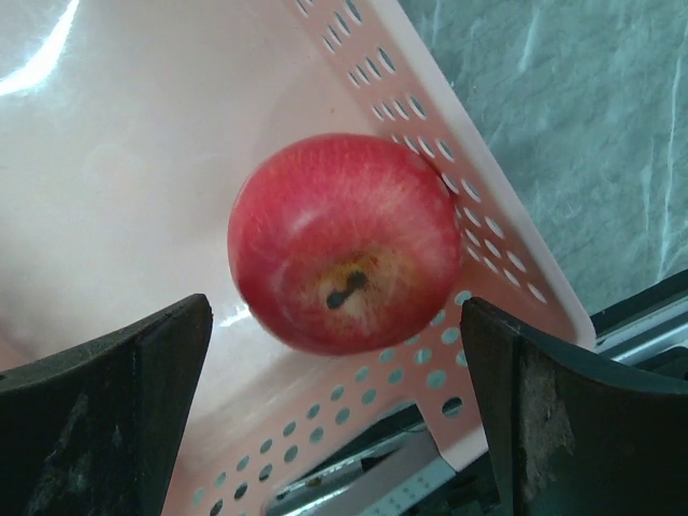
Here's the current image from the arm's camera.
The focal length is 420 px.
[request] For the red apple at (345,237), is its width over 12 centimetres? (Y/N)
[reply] N
